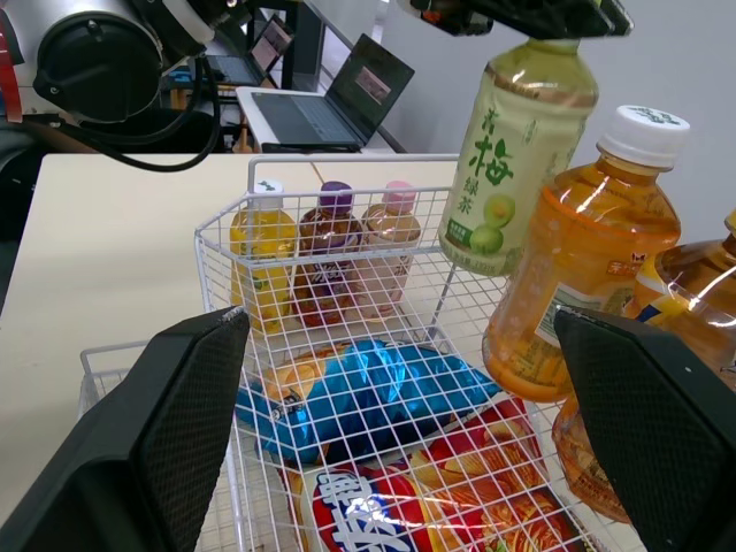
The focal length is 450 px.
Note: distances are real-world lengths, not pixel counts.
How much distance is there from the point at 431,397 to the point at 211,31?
0.292 metres

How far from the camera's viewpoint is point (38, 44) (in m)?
0.233

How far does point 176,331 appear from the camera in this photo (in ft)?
0.257

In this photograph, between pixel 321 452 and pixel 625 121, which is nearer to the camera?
pixel 625 121

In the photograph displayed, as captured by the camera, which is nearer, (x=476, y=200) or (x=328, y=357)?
(x=476, y=200)

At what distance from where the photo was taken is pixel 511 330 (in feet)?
0.846

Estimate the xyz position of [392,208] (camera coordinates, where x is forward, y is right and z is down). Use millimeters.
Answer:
(451, 28, -70)

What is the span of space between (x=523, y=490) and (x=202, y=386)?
0.932 ft

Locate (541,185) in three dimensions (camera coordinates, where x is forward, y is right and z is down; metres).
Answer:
(0.233, 0.092, -0.048)

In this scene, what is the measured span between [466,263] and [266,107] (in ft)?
3.486

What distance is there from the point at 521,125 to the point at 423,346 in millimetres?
213

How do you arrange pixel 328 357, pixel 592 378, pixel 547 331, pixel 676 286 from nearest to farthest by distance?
1. pixel 592 378
2. pixel 676 286
3. pixel 547 331
4. pixel 328 357

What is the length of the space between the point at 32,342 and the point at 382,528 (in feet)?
1.223

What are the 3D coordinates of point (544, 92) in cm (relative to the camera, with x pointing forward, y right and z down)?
(21.0, 8.5, -8.8)

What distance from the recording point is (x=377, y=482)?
0.284 m

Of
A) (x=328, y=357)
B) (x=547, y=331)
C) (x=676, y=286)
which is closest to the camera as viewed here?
(x=676, y=286)

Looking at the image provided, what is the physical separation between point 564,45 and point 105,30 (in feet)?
0.770

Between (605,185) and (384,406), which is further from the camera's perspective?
(384,406)

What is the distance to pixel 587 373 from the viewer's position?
0.295 ft

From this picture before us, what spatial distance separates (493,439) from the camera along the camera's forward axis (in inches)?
12.55

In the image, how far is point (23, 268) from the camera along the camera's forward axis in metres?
0.494

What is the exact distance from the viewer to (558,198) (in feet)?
0.696

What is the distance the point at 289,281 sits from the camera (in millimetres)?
419
